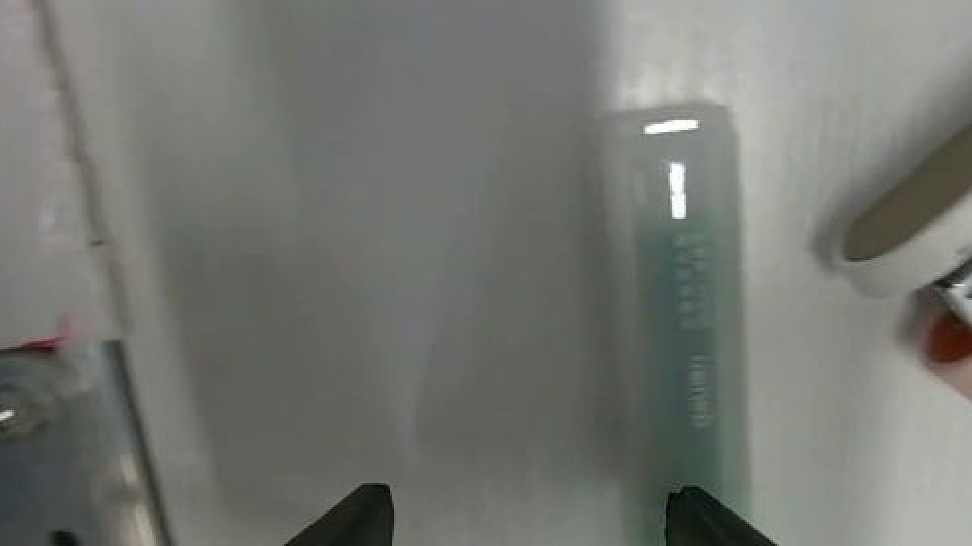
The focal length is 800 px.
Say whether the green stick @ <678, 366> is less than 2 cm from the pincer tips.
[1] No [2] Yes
[1] No
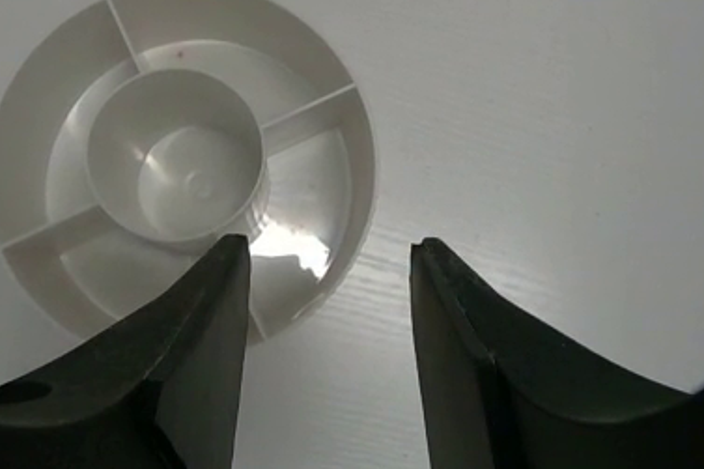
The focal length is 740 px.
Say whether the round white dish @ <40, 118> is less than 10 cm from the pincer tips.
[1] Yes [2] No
[2] No
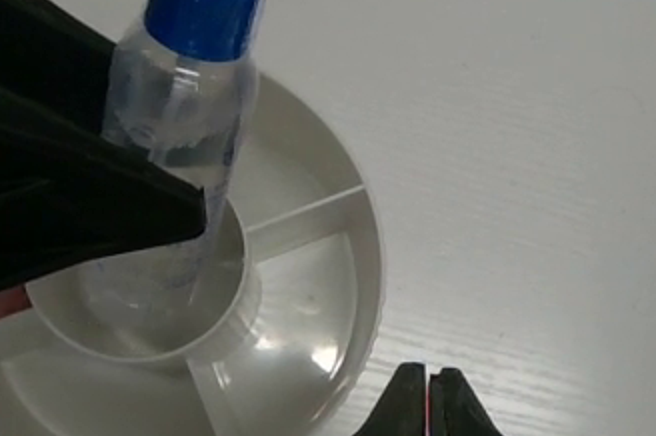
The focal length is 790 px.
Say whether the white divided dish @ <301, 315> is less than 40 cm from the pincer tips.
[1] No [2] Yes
[2] Yes
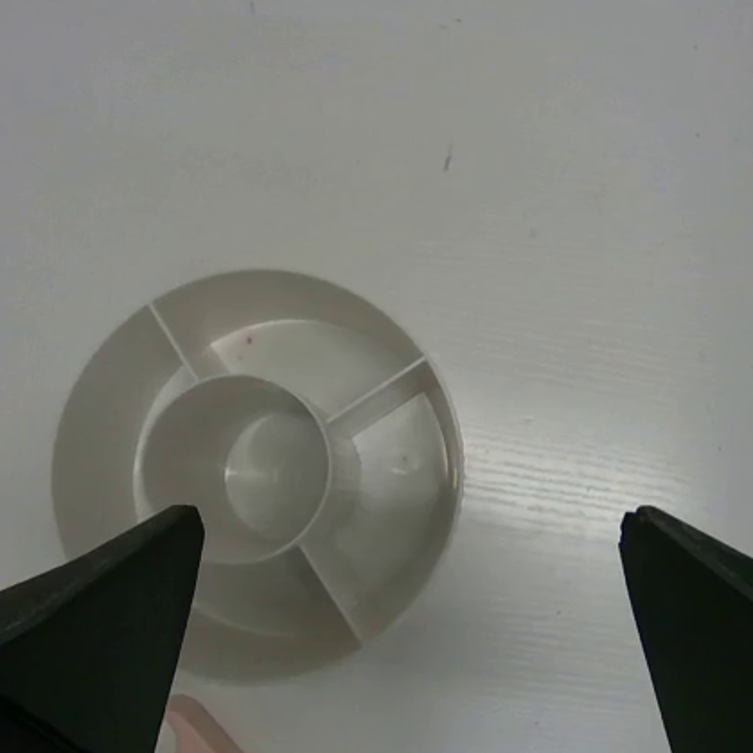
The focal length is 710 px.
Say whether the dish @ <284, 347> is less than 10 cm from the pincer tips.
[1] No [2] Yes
[1] No
